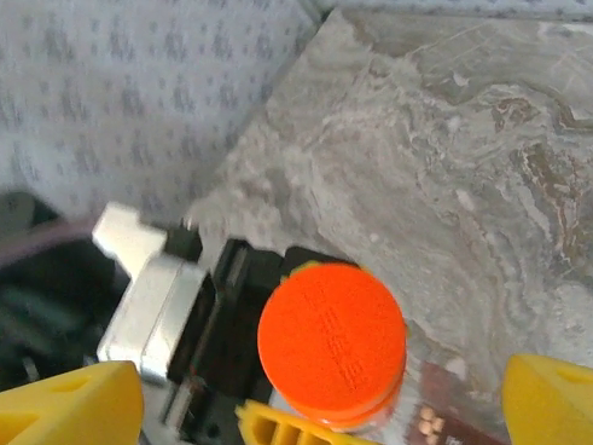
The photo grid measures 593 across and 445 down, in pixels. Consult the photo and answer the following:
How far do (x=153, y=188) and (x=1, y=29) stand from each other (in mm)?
318

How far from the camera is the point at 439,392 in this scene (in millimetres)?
435

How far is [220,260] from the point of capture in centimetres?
25.0

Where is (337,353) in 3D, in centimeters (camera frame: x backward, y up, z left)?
(-15.2, -4.2, -1.3)

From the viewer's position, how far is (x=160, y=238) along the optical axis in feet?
0.63

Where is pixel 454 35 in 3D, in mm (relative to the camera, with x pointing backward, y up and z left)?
(-636, 261, -221)

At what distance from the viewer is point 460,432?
1.287 ft

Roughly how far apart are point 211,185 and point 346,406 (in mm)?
692

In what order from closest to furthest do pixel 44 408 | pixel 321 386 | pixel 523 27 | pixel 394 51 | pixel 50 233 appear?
pixel 44 408 → pixel 321 386 → pixel 50 233 → pixel 523 27 → pixel 394 51

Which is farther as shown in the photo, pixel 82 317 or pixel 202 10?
pixel 202 10

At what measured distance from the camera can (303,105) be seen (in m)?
0.76

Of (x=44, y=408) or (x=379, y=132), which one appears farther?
(x=379, y=132)

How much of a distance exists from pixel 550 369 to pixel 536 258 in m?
0.40

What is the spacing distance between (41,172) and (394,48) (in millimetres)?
560

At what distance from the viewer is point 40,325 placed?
0.742 feet

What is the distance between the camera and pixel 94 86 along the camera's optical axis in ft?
2.35

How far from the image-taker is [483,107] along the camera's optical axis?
1.816 feet

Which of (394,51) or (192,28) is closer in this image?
(394,51)

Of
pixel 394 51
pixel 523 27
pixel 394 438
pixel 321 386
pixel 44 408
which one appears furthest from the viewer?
pixel 394 51

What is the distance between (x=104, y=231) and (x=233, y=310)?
7.4cm

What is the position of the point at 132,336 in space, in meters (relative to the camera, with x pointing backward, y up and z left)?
(-0.168, -0.039, 0.057)

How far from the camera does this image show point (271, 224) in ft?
2.22

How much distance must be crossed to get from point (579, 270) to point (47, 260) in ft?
1.37
